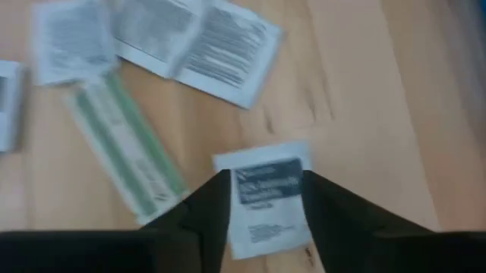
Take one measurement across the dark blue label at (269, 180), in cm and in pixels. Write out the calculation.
Real span ≈ 2.0 cm
Edge pixels: (267, 164), (273, 198)
Span in pixels = √((273 − 267)² + (198 − 164)²) = 35 px
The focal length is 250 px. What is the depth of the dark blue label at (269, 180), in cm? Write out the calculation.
Distance = focal length × real span / span in pixels = 250 × 2.0 / 35 = 14.3 cm
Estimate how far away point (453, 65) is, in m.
0.150
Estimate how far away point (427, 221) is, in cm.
14.0
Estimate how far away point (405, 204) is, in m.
0.141
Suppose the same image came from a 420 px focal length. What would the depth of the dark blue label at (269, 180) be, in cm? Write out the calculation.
Distance = focal length × real span / span in pixels = 420 × 2.0 / 35 = 24.0 cm
